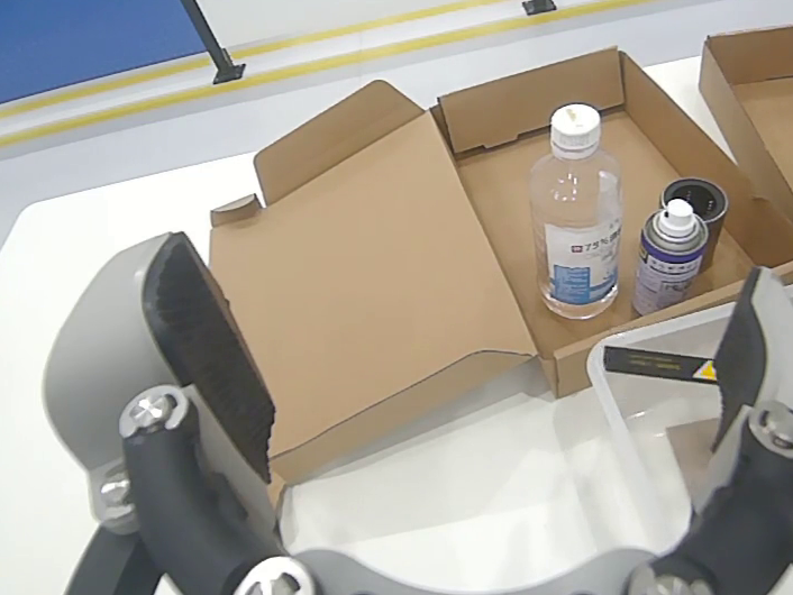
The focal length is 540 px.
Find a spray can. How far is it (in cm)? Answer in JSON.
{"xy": [675, 236], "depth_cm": 36.3}
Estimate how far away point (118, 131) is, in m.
2.282
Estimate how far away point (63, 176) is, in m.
2.136
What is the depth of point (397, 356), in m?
0.399
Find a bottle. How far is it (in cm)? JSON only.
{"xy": [575, 186], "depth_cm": 35.0}
